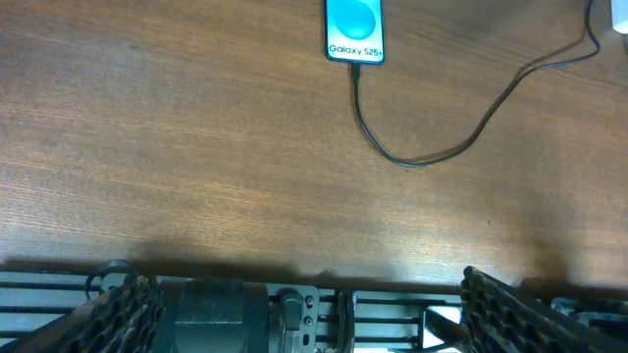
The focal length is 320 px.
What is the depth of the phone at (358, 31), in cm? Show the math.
Real size ≈ 7.4 cm
Endpoints: (326, 31), (383, 31)
Apparent size = 383 - 326 = 57 px
Distance from the camera = focal length × real size / apparent size = 320 × 7.4 / 57 = 41.5 cm
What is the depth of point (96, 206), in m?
0.311
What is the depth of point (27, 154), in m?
0.302
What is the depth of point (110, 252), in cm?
30.9
